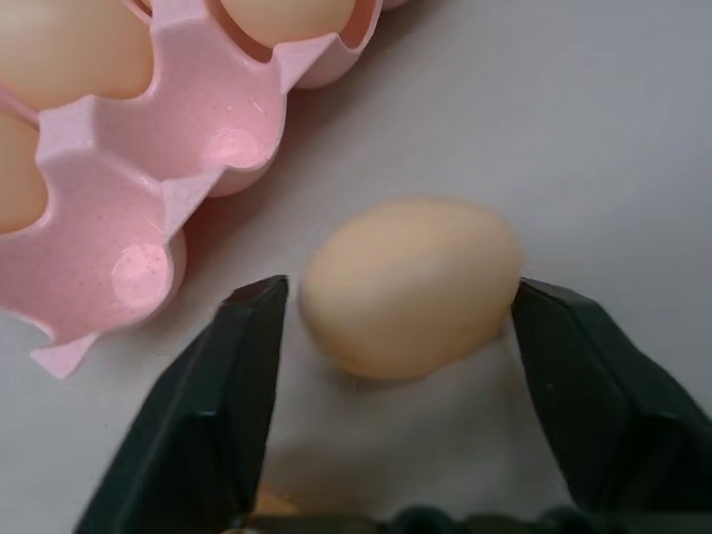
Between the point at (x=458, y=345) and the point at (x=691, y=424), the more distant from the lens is the point at (x=458, y=345).
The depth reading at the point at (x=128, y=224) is 11.5 cm.
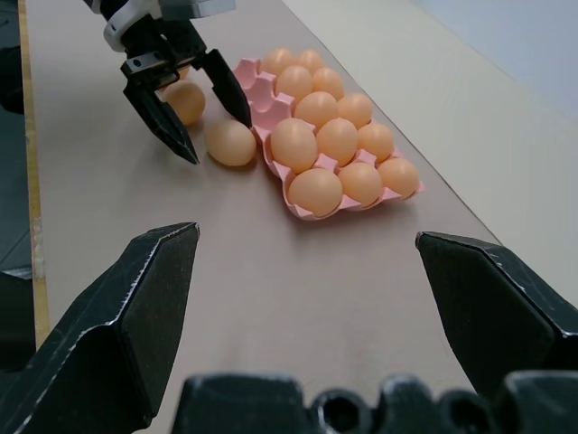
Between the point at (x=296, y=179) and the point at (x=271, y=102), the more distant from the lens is the point at (x=271, y=102).
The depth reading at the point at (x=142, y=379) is 6.3 cm.
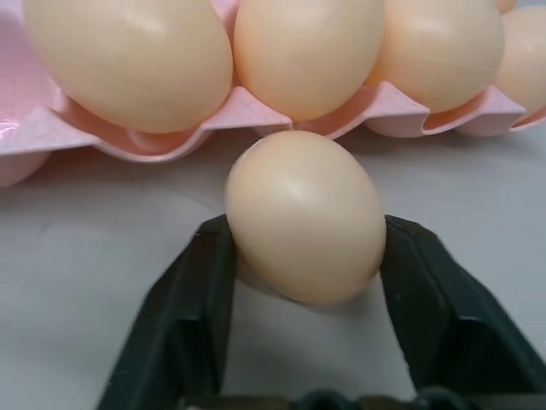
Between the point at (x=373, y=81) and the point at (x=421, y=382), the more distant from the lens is the point at (x=373, y=81).
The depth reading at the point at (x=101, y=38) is 6.5 cm.
